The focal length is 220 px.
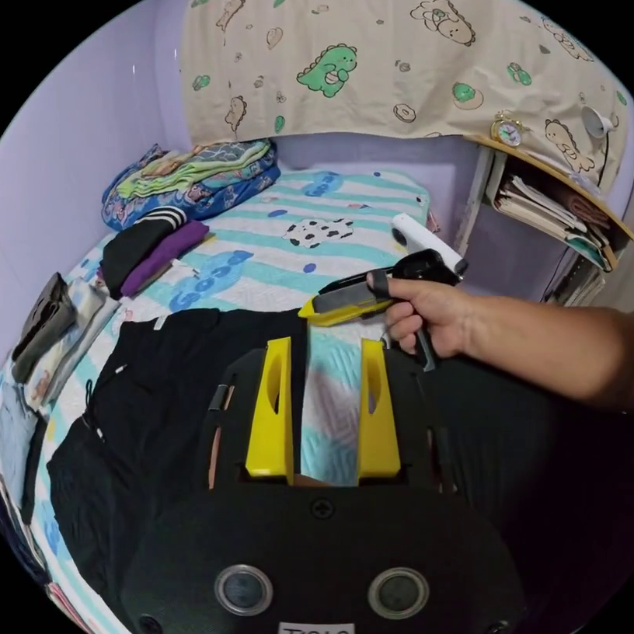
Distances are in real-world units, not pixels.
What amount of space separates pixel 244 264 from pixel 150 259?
1.268 ft

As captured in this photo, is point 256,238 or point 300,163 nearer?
point 256,238

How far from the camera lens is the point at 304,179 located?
1316mm

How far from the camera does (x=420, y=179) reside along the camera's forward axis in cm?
109.8

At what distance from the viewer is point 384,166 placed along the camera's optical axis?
1154 millimetres

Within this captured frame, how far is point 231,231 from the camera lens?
35.98 inches

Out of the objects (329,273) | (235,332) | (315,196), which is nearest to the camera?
(235,332)

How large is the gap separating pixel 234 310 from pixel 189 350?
149 mm

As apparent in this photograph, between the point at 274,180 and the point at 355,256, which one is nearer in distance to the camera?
the point at 355,256

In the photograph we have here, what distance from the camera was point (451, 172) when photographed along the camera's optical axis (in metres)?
0.948

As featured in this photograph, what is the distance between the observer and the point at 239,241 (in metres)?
0.844

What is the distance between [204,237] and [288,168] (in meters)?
0.919

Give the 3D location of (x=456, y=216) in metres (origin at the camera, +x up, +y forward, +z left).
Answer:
(0.663, 1.138, -0.868)

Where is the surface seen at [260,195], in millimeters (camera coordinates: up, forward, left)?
(754, 1223, 351)

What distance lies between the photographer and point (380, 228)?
0.832 metres

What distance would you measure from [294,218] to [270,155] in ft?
2.564

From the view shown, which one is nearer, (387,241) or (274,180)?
(387,241)

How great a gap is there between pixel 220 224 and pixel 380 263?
2.657 feet

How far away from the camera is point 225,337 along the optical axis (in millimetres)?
471

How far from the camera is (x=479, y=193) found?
2.318 ft

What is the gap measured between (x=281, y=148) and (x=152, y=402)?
165.5cm

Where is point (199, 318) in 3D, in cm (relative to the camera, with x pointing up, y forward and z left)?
(0.3, 51.4, 30.1)

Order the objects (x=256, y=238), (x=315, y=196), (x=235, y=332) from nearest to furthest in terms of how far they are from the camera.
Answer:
(x=235, y=332) < (x=256, y=238) < (x=315, y=196)
